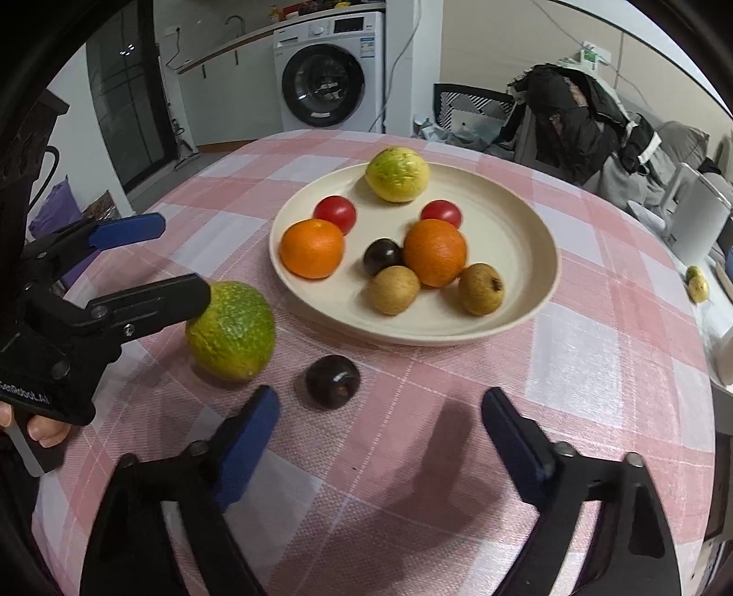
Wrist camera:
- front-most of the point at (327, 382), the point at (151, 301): The point at (151, 301).
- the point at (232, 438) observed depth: 0.073 meters.
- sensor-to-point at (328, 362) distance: 0.125 meters.
